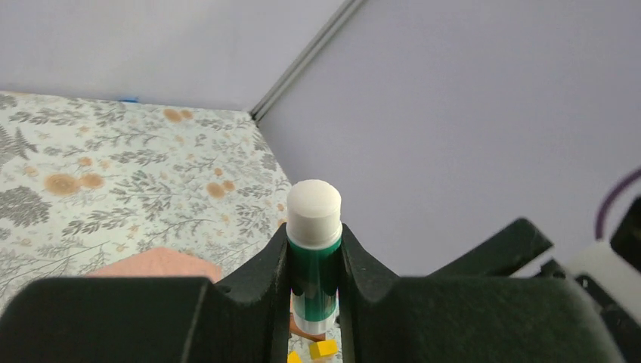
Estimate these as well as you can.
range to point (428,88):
29.2 inches.
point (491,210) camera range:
27.9 inches.
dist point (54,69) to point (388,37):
26.1 inches.
